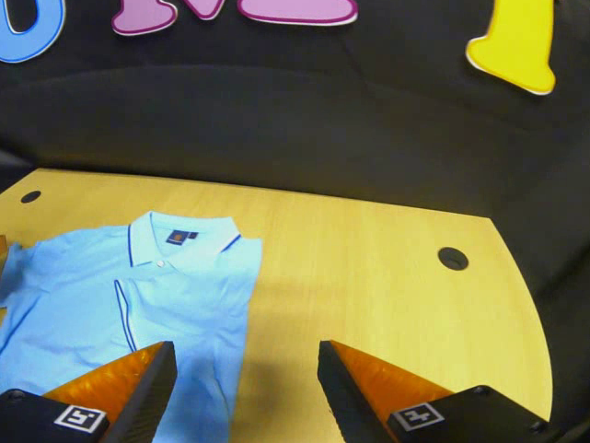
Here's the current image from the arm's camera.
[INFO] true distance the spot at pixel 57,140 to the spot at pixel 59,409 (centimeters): 68.4
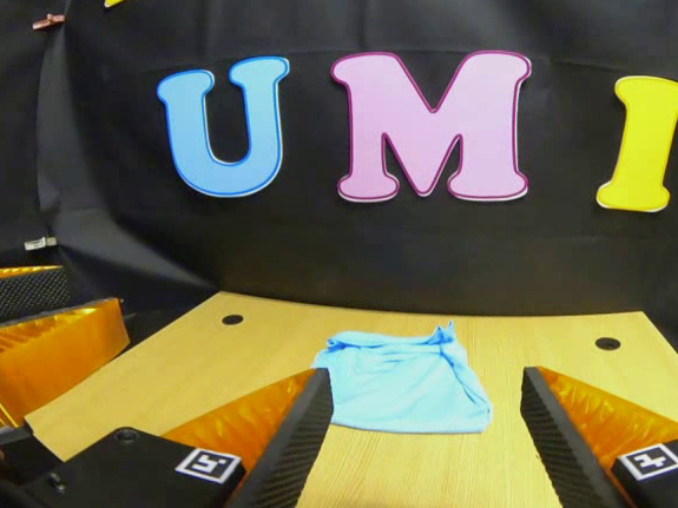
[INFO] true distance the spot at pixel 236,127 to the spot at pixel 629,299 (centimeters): 98.2
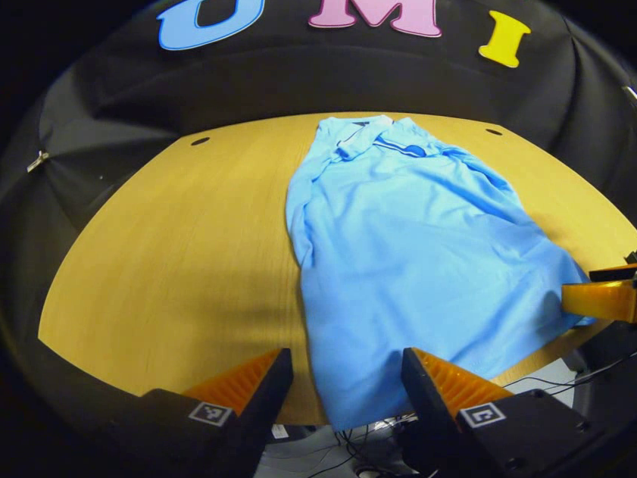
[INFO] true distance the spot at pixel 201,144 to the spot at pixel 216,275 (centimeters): 48.9
